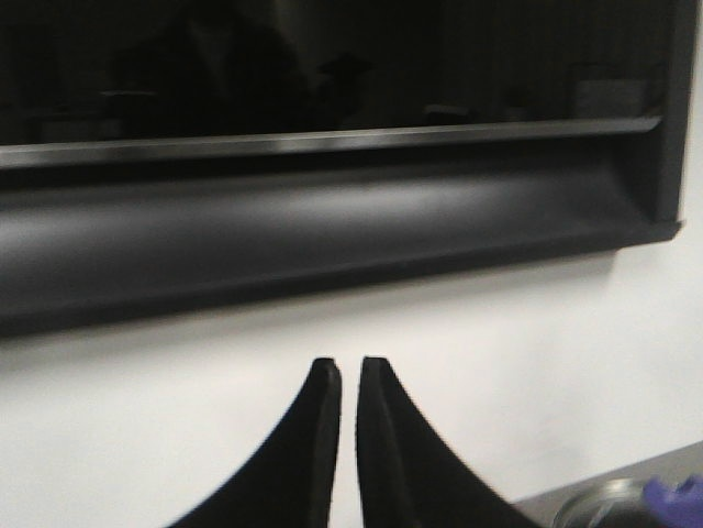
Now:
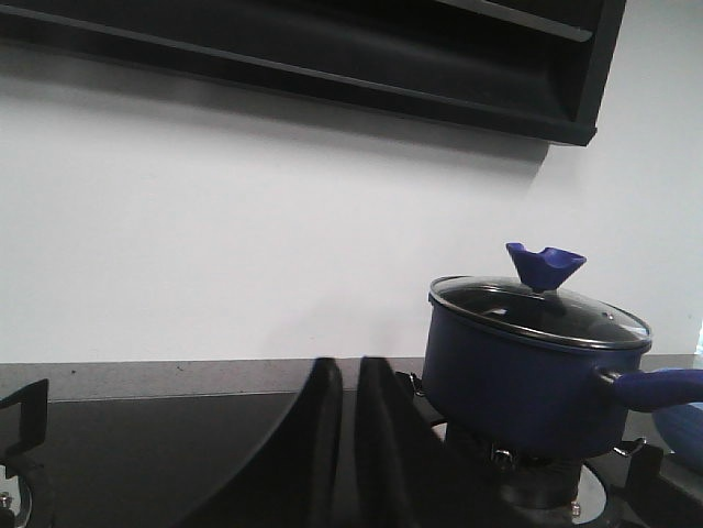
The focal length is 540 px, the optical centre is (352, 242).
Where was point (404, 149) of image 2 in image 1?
[456, 287]
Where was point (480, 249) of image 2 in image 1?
[563, 366]
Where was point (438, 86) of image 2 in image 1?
[487, 227]
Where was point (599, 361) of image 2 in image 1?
out of view
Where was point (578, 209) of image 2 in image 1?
[666, 289]
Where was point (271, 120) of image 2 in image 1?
[300, 307]
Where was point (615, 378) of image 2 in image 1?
out of view
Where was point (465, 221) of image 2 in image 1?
[540, 343]
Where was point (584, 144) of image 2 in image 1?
[669, 239]
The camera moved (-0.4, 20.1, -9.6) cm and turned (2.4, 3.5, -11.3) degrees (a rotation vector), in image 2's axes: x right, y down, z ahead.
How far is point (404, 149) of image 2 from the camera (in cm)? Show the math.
In image 1: (456, 287)
Lens distortion: small
With the camera's turn undone = (456, 287) rotated by (-2.4, -3.5, 11.3) degrees = (410, 325)
Parallax in y = 325 - 149 = 176 px
Pixels from centre = 325 - 242 = 83 px
Depth = (focal length * move down - pixels from centre * move ahead) / parallax = (540 * 20.1 - 83 * (-9.6)) / 176 = (10854 - (-796.8)) / 176 = 11650.8 / 176 = 66.2 cm
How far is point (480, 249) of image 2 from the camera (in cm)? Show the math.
In image 1: (563, 366)
Lens distortion: small
With the camera's turn undone = (563, 366) rotated by (-2.4, -3.5, 11.3) degrees = (498, 423)
Parallax in y = 423 - 249 = 174 px
Pixels from centre = 423 - 242 = 181 px
Depth = (focal length * move down - pixels from centre * move ahead) / parallax = (540 * 20.1 - 181 * (-9.6)) / 174 = (10854 - (-1737.6)) / 174 = 12591.6 / 174 = 72.4 cm
